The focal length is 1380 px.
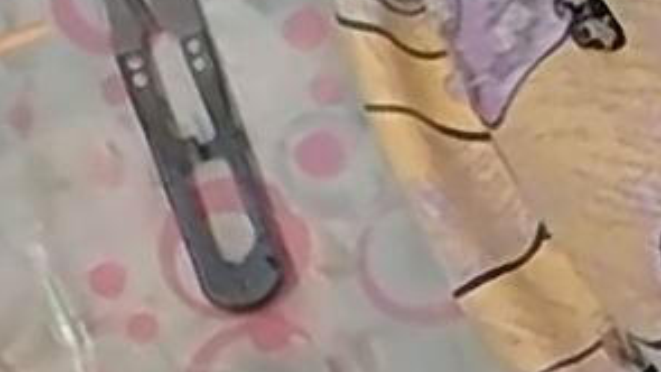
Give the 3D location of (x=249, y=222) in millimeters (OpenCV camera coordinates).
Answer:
(-19, 9, 323)

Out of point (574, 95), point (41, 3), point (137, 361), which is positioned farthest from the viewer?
point (41, 3)

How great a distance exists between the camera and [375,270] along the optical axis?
320 millimetres

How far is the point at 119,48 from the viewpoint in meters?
0.33

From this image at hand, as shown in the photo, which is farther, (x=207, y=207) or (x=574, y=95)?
(x=207, y=207)

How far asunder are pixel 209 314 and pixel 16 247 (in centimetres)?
4.8

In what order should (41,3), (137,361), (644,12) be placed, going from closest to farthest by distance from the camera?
1. (644,12)
2. (137,361)
3. (41,3)

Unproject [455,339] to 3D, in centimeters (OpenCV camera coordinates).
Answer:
(2.8, 3.4, 31.4)

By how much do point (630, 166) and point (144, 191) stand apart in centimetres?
13.6

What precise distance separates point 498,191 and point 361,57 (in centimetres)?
4.3

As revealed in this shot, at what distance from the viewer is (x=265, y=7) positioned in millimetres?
340

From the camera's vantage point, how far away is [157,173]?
0.33 metres

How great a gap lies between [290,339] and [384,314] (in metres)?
0.02

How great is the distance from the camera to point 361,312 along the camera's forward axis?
1.039ft

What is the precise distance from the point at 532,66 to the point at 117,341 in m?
0.12

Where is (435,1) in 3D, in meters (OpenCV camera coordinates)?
(0.022, -0.039, 0.293)

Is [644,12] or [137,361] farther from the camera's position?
[137,361]

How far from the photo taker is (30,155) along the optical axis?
0.33m

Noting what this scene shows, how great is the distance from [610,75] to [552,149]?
0.056 feet

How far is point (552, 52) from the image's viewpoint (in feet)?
0.84

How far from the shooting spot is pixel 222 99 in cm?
33.0

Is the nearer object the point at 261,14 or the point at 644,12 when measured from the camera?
the point at 644,12

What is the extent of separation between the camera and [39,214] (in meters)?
0.32
